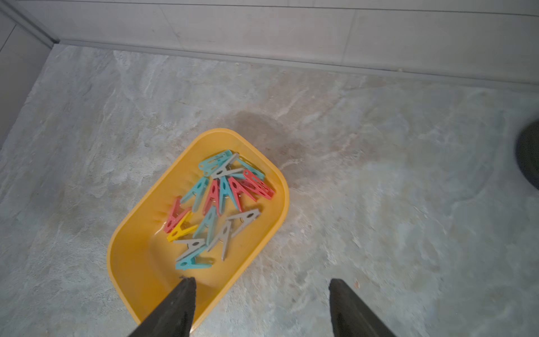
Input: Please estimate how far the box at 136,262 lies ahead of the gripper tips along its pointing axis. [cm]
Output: Approximately 14.5 cm.
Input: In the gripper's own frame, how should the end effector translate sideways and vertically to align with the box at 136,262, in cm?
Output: Aligning the claw with the box at 136,262 in gripper coordinates takes 19.8 cm to the left and 15.6 cm down.
